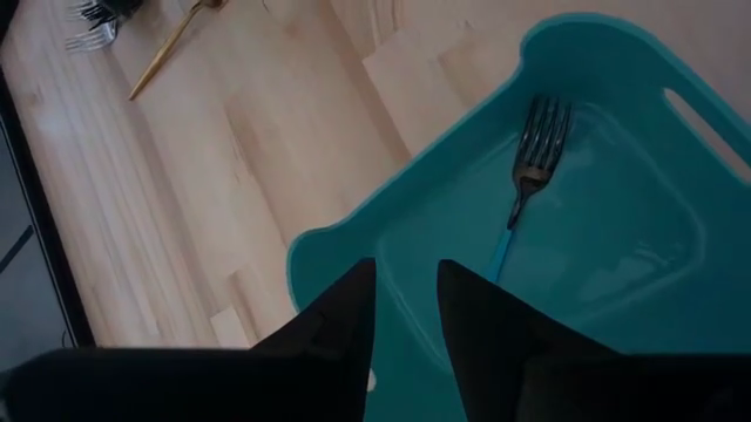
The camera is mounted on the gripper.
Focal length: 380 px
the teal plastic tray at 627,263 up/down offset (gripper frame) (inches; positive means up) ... -1.5
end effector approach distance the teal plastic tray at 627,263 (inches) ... 3.4
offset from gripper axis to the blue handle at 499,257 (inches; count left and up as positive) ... (-2.6, -2.0)
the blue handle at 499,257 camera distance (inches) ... 9.3
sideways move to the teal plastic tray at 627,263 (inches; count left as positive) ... -4.9
